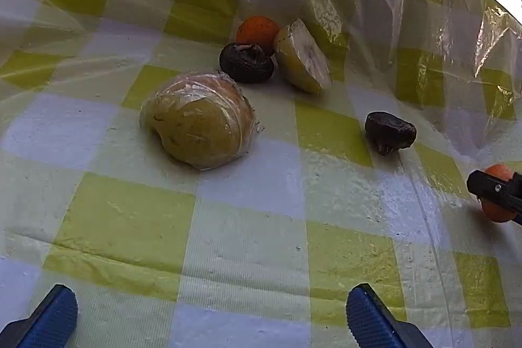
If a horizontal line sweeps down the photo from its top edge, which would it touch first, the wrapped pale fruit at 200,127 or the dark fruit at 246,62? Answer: The dark fruit.
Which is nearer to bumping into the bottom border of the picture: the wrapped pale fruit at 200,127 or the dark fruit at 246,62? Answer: The wrapped pale fruit.
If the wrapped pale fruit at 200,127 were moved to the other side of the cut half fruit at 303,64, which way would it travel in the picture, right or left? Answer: Right.
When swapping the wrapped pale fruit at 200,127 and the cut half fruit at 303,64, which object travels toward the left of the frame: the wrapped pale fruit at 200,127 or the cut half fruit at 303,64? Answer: The cut half fruit.
